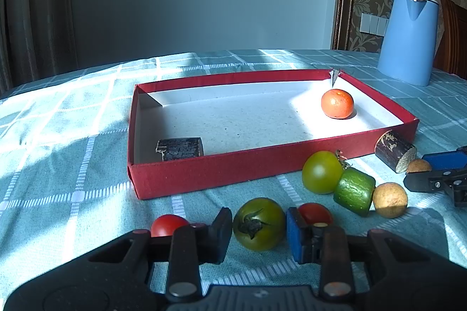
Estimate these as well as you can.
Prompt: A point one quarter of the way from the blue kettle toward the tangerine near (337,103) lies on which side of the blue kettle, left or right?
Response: Left

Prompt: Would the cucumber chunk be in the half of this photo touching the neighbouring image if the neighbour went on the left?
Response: No

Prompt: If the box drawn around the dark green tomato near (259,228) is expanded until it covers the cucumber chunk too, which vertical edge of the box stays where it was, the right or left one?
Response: Left

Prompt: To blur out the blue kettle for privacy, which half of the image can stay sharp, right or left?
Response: Left

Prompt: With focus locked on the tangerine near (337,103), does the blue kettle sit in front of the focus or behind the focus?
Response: Behind the focus

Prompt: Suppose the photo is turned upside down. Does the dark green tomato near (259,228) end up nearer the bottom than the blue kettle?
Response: No

